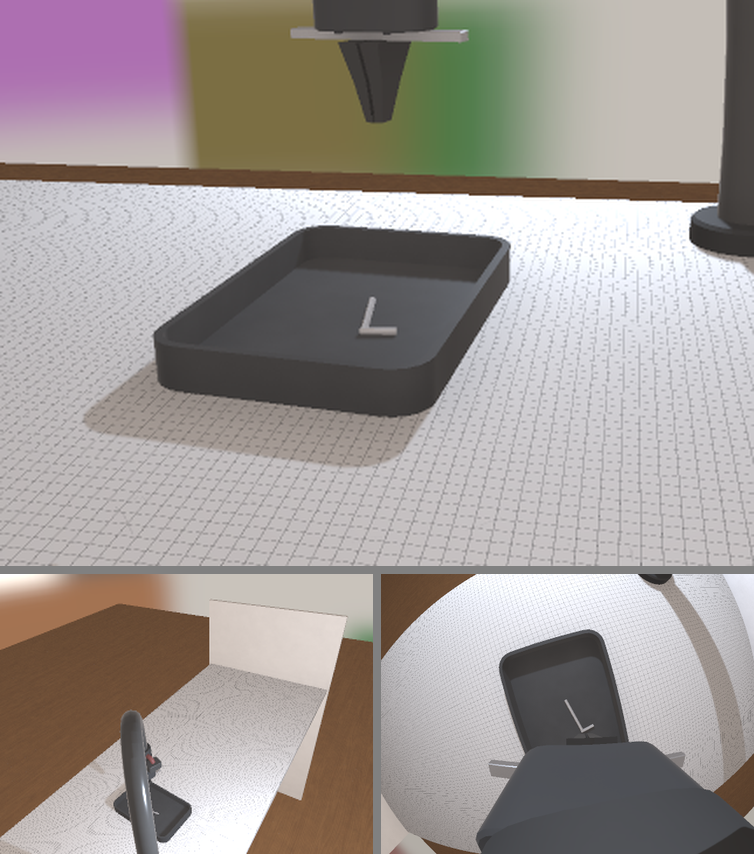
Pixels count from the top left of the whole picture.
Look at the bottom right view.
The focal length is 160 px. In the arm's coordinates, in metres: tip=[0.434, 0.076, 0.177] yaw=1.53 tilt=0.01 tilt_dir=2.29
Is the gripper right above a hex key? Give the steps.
Hex key: pixel (575, 718)
Going straight down, the gripper lands at: (578, 711)
Gap right in the picture ≈ -0.005 m
Gap up in the picture ≈ -0.012 m
Picture right, in the arm's axes = (cos(yaw), sin(yaw)) = (cos(1.53), sin(1.53)) = (0.041, 0.999)
Picture up, in the arm's axes = (-sin(yaw), cos(yaw)) = (-0.999, 0.041)
Move = gap right × picture right + gap up × picture up = -0.005 × (0.041, 0.999) + (-0.012) × (-0.999, 0.041) = (0.012, -0.005) m
Goal = tip + move = (0.434, 0.076) + (0.012, -0.005) = (0.446, 0.071) m
Distance to move = √(0.012² + (-0.005)²) = 0.013 m
Lined up (within 0.02 m)? 0.013 < 0.02, so yes
